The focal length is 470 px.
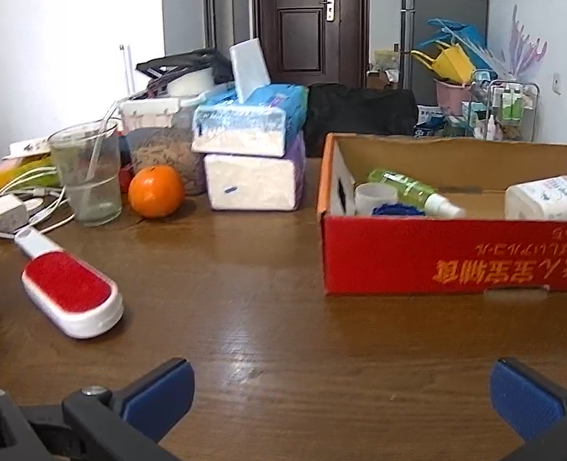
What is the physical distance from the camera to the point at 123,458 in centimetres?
6.9

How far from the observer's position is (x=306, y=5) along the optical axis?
4.323m

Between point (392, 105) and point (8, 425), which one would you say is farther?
point (392, 105)

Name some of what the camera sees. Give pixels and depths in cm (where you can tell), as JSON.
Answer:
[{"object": "white packet", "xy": [551, 199], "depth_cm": 38.3}, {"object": "white cup", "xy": [376, 199], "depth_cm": 47.3}, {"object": "glass", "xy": [88, 173]}, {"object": "red cardboard box", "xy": [495, 258], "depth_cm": 33.5}, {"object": "green spray bottle", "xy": [410, 191], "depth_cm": 48.4}]

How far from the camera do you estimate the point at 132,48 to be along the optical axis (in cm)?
258.3

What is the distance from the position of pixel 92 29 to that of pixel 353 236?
2.831m

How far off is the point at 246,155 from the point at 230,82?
0.136 meters

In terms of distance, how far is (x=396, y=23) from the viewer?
424.5 centimetres

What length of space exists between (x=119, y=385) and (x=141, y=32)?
269.1 centimetres

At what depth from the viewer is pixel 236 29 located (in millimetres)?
4007

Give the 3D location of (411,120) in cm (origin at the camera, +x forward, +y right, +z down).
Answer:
(165.4, 46.7, -41.3)

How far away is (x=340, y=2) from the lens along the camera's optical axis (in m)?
4.257

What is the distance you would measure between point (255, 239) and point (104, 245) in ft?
0.541

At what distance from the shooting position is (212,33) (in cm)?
356.2

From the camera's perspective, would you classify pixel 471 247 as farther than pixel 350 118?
No

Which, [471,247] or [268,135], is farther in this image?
[268,135]

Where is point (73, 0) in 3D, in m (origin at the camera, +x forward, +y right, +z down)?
(2.473, -1.358, -1.430)

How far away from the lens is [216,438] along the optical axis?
25.0 centimetres
